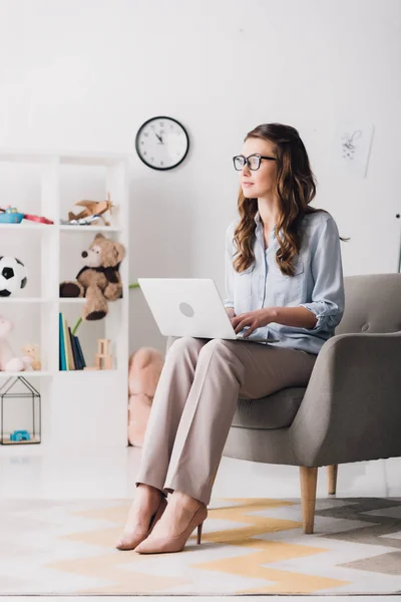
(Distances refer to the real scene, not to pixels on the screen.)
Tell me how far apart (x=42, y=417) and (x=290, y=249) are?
2127mm

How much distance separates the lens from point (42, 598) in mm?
1862

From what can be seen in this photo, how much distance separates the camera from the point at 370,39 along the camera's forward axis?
4934 mm

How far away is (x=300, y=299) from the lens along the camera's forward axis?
8.59 ft

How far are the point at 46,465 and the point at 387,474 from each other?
133cm

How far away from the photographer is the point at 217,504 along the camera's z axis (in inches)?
115

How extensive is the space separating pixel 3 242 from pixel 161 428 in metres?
2.53

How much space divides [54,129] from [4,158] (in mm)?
415

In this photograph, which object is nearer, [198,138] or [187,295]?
[187,295]

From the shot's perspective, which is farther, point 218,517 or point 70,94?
point 70,94

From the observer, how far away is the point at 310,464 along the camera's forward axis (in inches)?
96.1

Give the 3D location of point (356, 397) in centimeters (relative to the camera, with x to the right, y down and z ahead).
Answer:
(40, 25, 251)

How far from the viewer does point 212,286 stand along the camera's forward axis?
2273 millimetres

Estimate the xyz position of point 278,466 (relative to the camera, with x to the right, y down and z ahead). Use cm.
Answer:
(31, 66, 389)

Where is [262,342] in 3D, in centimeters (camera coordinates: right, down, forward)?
(16, 11, 250)

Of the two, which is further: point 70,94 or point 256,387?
point 70,94

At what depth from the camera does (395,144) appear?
498 centimetres

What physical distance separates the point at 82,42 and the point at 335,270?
2.58 m

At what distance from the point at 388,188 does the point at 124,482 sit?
7.64ft

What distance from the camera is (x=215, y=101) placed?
482 cm

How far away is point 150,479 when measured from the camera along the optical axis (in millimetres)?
2289
